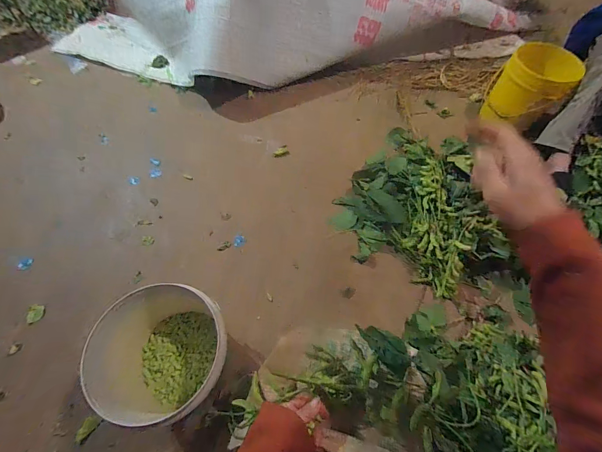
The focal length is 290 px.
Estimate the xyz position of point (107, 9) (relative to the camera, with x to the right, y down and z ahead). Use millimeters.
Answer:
(-1092, -1218, 1642)

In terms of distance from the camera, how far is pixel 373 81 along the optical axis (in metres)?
1.43

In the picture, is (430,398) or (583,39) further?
(583,39)

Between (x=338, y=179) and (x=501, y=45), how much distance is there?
1.40 metres

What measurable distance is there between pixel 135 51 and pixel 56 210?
0.91 metres

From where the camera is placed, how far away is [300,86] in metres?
1.40

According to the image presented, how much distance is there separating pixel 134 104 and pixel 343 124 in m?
0.96

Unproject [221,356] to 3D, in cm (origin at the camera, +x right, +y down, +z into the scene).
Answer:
(-16.1, 26.4, 58.9)

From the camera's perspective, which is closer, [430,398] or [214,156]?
[430,398]

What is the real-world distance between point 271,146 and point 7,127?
1164 millimetres

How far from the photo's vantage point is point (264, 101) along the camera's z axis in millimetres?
1387

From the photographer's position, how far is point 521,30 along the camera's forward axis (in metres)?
1.64

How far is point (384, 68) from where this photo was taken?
4.929ft

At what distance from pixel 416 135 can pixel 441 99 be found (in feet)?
1.21

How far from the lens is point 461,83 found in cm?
146.9

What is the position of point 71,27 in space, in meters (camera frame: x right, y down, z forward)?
(-1.221, -1.056, 1.548)

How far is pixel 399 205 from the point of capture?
1001 millimetres

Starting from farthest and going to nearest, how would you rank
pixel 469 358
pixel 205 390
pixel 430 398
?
pixel 469 358
pixel 205 390
pixel 430 398

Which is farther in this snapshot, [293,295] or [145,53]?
[145,53]

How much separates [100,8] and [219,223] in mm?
1582

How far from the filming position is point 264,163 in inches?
46.32

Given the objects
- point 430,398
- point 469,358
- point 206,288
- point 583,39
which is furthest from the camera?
point 583,39

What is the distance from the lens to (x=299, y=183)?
44.31 inches
